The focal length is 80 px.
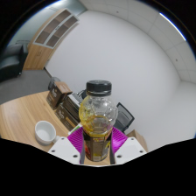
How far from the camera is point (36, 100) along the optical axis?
0.353m

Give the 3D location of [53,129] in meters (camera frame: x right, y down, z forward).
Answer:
(-0.186, 0.129, 0.252)

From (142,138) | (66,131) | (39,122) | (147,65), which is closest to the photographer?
(39,122)

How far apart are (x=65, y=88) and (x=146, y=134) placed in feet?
6.077

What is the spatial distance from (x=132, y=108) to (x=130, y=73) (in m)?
0.715

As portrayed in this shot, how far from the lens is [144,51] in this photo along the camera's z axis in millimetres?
1212

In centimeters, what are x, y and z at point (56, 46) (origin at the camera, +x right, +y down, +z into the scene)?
(-123.5, -149.1, 159.6)

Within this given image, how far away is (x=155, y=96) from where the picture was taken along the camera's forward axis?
4.404 feet

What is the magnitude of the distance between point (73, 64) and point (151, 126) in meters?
2.420

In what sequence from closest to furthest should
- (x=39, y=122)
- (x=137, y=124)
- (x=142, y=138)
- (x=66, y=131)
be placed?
(x=39, y=122) < (x=66, y=131) < (x=142, y=138) < (x=137, y=124)

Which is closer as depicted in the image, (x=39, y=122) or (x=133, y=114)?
(x=39, y=122)

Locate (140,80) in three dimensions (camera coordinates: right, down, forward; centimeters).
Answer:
(86.2, -36.0, 137.4)

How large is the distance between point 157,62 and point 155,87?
0.596 metres

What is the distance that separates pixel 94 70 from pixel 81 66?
326 millimetres

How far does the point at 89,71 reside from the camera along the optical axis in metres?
1.584

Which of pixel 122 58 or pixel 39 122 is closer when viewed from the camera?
pixel 39 122

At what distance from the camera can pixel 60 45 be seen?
5.292 ft

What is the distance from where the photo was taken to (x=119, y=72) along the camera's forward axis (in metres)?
1.448

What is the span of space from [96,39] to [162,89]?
74.85 inches

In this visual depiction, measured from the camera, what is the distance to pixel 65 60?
1.662 m

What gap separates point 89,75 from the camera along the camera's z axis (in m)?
1.601

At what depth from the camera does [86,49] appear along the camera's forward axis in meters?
1.498

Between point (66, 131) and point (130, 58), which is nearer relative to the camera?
point (66, 131)
